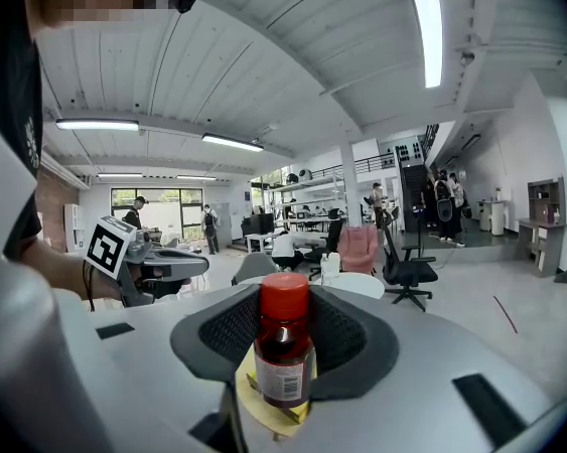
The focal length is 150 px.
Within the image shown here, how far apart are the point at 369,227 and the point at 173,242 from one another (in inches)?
202.02

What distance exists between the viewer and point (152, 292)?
198 millimetres

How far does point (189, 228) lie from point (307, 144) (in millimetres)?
4800

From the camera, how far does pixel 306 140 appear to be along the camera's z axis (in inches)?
129.99

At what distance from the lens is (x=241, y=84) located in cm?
144.0

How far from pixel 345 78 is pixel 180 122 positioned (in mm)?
2617

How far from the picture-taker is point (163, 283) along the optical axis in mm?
212

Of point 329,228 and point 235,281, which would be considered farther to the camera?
point 329,228

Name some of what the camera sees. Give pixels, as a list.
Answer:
- small bottle (284, 353)

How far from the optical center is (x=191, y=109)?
68.47 inches

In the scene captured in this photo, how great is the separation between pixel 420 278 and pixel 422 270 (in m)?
0.087

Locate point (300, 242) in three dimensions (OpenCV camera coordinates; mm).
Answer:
(337, 311, 3011)

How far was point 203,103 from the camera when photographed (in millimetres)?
1665

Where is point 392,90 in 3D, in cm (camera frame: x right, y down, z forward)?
(162.1, -198.1, 145.1)

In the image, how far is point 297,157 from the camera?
3.919m

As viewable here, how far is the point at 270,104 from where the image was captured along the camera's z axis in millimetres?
1925

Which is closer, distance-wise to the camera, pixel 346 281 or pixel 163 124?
pixel 346 281

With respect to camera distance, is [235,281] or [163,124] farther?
[163,124]
